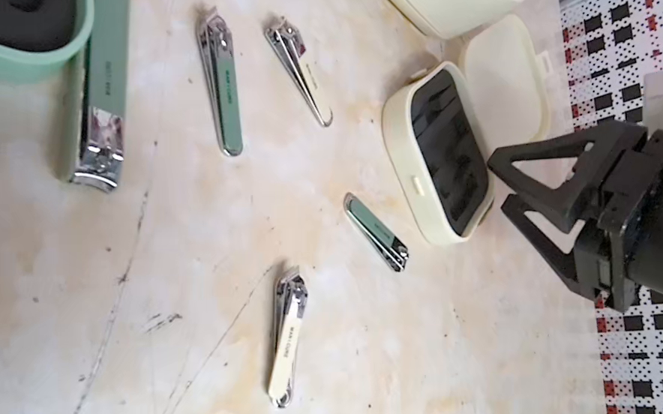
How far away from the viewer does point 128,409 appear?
169 mm

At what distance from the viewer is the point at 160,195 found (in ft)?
0.65

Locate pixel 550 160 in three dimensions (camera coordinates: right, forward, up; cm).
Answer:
(14.9, 36.2, 2.7)

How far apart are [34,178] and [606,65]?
0.78 meters

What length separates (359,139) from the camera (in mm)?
313

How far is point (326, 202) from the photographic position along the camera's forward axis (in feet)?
0.91

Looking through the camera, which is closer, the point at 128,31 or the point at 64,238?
the point at 64,238

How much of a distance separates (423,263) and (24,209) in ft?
0.81

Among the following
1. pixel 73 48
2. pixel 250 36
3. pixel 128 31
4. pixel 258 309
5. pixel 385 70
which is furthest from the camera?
pixel 385 70

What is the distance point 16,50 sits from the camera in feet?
0.49

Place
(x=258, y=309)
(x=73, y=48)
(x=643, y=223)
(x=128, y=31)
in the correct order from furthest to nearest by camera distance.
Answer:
(x=643, y=223) > (x=258, y=309) > (x=128, y=31) > (x=73, y=48)

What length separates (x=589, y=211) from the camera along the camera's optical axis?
11.86 inches

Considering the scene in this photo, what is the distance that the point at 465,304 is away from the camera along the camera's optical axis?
1.250 ft

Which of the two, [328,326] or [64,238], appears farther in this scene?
[328,326]

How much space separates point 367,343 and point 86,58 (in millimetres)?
192

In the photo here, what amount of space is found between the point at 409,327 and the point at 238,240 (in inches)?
5.62

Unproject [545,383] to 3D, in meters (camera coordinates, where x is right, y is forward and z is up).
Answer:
(0.201, 0.476, -0.158)

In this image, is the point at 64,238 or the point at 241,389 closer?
the point at 64,238

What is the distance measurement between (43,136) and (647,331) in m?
0.73

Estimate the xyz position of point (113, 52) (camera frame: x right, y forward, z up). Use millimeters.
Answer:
(-79, 183, 51)

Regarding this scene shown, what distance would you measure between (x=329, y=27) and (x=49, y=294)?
0.708 feet

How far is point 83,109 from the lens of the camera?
16.9cm

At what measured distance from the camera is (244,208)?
23.0cm
